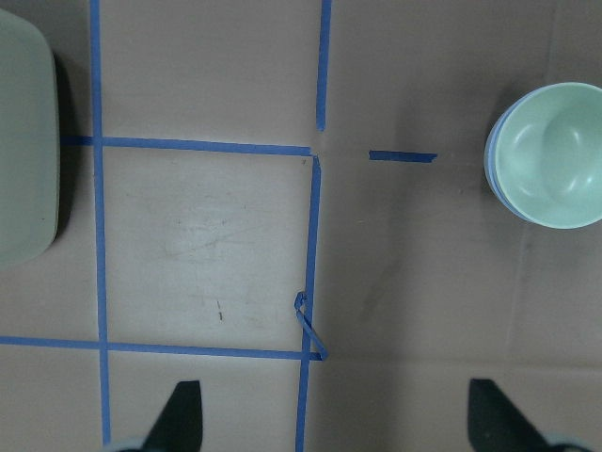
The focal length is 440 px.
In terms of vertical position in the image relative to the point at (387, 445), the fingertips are further up.
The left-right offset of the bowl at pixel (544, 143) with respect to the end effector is 9.5 inches to the right.
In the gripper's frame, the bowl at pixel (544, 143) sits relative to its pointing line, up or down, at 4.5 inches up.
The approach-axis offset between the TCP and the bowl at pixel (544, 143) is 12.3 inches.
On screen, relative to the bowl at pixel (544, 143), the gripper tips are lower.
